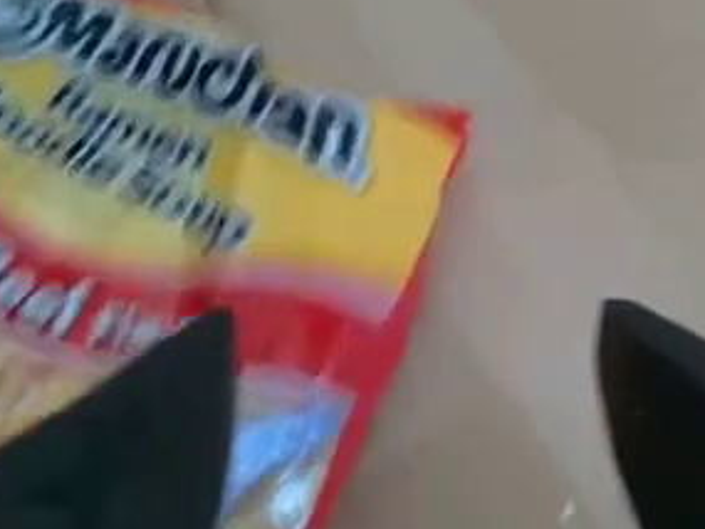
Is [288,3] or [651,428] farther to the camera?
[288,3]

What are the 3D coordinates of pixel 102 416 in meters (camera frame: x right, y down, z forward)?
(-0.022, 0.013, 0.072)

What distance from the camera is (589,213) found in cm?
16.7

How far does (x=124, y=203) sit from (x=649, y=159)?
0.11m

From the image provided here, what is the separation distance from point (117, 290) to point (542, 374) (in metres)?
0.09

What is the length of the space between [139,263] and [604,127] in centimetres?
10.0

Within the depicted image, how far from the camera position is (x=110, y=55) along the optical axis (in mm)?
161

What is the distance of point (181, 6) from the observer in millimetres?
193

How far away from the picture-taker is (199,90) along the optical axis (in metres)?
0.16

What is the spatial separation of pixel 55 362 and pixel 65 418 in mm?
85

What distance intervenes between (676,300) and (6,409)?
131mm

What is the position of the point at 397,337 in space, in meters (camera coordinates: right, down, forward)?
(0.009, 0.014, 0.159)

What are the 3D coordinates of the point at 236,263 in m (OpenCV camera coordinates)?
(-0.022, 0.000, 0.155)

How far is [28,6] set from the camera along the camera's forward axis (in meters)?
0.16

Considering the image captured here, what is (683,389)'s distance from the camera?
0.08 m

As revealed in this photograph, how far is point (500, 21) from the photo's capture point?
179mm

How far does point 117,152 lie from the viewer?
0.16 meters

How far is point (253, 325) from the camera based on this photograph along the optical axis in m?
0.15

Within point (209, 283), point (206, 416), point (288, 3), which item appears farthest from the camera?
point (288, 3)

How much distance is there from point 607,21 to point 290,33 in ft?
0.24

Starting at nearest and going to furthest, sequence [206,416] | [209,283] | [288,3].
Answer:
[206,416]
[209,283]
[288,3]

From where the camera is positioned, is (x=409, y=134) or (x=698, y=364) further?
(x=409, y=134)

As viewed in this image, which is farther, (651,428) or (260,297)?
(260,297)
